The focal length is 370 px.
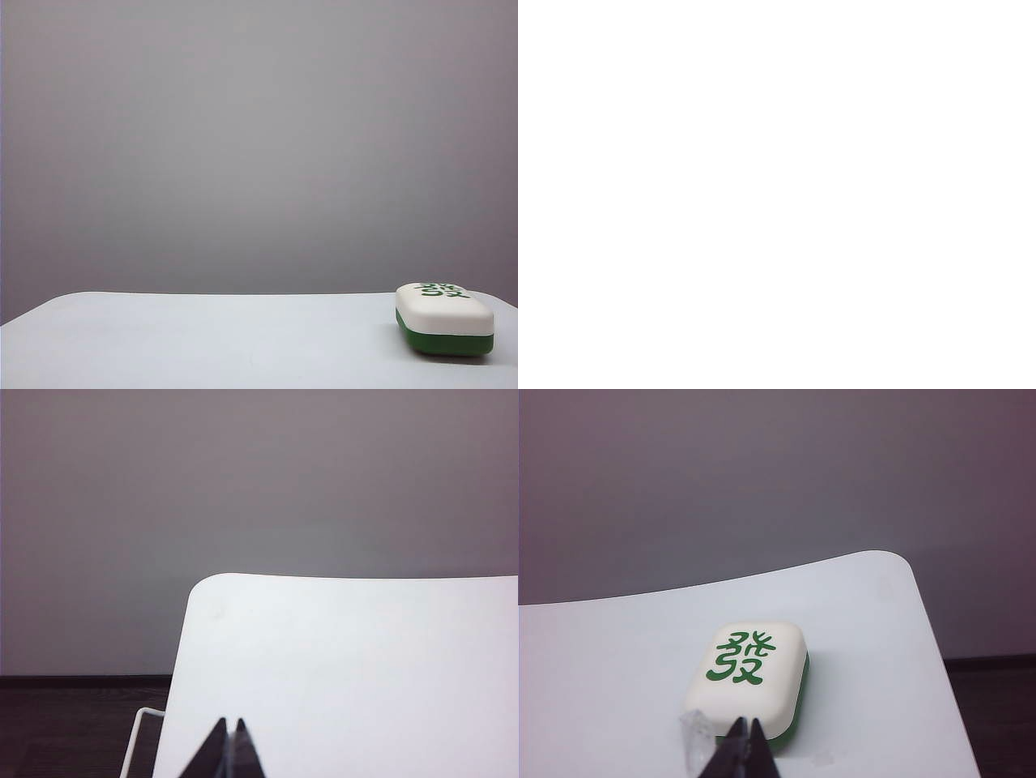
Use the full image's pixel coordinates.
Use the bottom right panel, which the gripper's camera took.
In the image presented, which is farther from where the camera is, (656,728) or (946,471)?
(946,471)

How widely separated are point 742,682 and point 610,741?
155 mm

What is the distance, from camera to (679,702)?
13.96 inches

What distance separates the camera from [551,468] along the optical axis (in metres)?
0.74

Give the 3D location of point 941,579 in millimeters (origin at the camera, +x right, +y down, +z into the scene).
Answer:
(387, -8, 897)

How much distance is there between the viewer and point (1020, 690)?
3.404 ft

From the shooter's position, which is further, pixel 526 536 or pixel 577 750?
pixel 526 536

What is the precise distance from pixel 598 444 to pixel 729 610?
1.625 ft

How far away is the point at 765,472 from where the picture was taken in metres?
0.75

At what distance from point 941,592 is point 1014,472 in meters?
0.32

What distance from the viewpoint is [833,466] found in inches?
29.02

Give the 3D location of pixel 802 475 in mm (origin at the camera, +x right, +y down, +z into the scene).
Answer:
(43, -217, 752)

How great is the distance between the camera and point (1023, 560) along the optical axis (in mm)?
843

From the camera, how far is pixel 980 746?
0.95 meters

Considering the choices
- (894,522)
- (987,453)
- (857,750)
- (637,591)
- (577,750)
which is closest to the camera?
(857,750)

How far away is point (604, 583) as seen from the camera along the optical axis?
944 millimetres

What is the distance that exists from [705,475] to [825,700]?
0.57 m
